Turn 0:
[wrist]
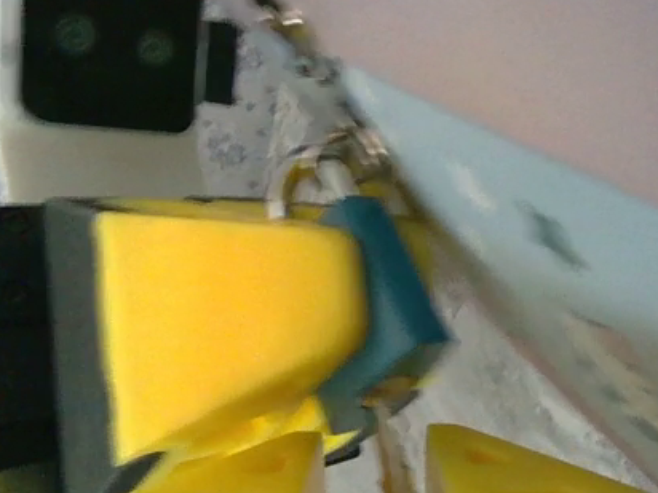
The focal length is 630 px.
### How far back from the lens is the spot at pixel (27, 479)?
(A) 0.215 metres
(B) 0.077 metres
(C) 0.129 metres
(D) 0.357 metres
C

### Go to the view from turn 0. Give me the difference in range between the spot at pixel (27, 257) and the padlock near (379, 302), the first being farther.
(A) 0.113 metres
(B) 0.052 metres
B

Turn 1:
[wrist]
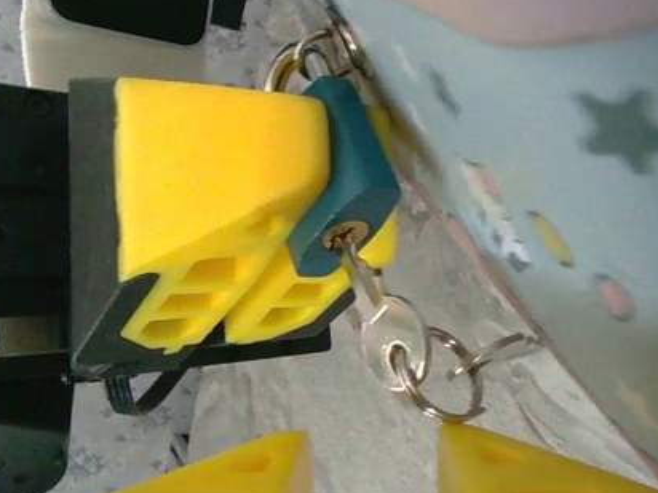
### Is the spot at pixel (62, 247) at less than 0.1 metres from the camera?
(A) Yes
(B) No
B

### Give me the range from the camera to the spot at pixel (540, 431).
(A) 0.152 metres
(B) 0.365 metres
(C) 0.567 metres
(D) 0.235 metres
D

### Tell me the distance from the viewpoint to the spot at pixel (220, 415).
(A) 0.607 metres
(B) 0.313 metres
A

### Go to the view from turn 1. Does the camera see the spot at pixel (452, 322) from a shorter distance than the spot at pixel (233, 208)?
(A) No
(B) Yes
A

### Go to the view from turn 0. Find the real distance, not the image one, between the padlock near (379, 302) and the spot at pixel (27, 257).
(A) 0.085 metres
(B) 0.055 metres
A

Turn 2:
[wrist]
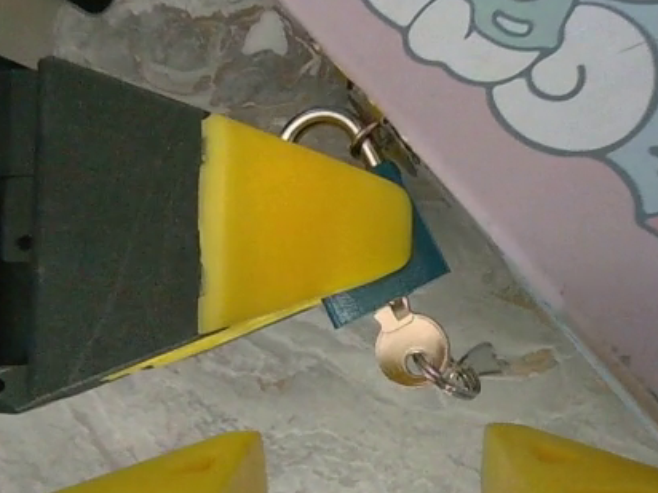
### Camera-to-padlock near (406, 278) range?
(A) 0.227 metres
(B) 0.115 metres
B

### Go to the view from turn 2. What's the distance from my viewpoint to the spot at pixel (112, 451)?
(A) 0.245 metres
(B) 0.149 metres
A

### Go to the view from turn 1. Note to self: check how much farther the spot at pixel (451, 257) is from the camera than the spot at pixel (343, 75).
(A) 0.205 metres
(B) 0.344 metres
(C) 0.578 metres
A

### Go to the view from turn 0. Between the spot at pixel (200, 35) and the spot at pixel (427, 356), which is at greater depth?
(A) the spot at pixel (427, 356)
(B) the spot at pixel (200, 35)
B

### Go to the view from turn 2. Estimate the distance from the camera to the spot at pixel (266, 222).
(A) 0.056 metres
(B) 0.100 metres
B

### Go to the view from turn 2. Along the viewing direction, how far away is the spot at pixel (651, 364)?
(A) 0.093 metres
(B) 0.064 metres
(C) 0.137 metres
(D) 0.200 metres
B

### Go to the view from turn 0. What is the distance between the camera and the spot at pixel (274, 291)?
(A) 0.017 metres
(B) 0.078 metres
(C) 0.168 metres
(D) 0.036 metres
B

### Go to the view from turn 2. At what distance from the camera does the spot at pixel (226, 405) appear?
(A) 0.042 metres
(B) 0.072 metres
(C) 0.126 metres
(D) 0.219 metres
D

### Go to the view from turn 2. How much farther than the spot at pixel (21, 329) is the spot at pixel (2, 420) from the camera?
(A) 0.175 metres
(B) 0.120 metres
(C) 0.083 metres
A

